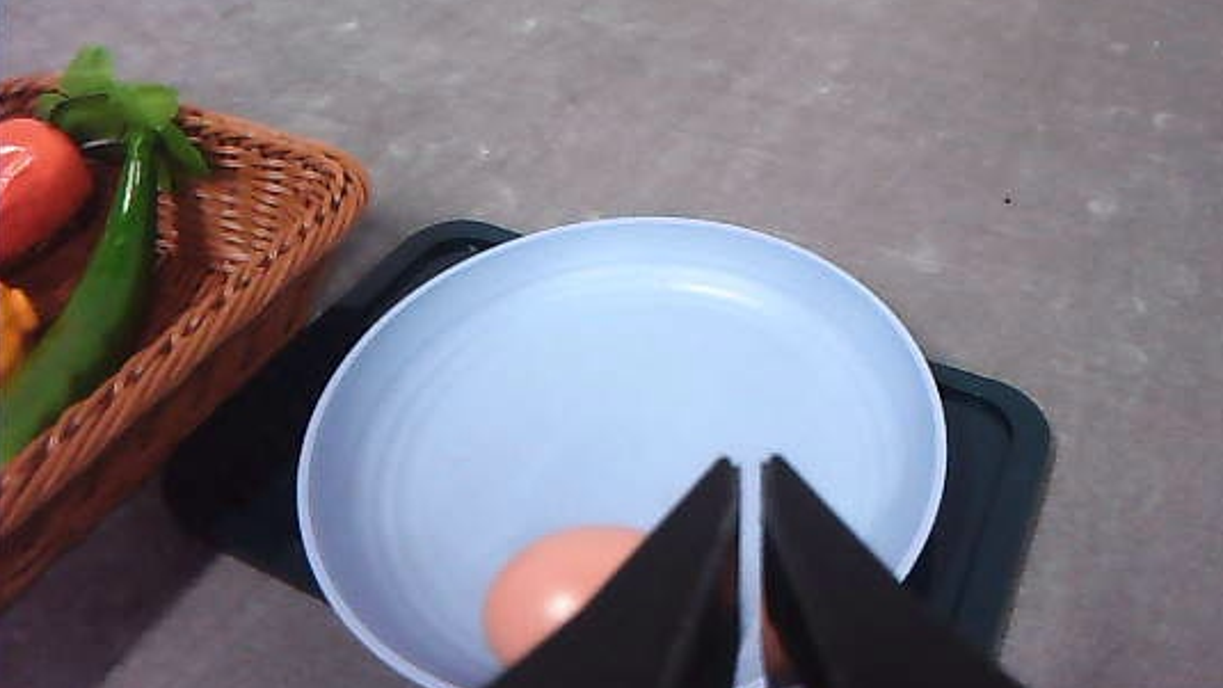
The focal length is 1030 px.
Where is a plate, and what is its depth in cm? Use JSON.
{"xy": [556, 385], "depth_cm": 36.7}
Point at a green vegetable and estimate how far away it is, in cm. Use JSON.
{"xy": [90, 339], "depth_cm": 34.6}
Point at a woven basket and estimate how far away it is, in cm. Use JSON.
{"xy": [227, 316], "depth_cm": 31.9}
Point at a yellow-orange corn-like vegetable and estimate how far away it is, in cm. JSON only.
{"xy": [19, 316], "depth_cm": 35.0}
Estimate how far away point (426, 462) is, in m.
0.338
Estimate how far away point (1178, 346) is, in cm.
39.4
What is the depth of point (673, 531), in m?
0.101
